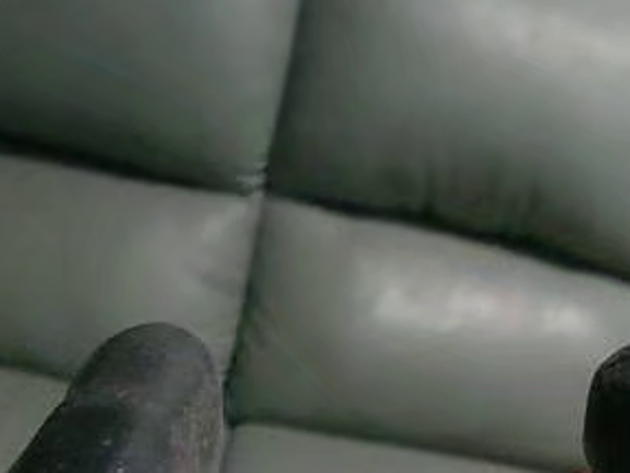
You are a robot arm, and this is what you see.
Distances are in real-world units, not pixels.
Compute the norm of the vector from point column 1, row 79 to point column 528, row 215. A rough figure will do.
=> ~584mm
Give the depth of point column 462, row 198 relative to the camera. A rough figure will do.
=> ~994mm
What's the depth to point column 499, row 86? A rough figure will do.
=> ~962mm
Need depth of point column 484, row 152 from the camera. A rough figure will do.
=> ~970mm
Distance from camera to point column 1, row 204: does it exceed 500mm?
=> yes
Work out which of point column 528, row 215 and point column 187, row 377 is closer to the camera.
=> point column 187, row 377
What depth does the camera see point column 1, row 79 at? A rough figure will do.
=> ~943mm
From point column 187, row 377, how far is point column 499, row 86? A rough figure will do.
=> ~914mm
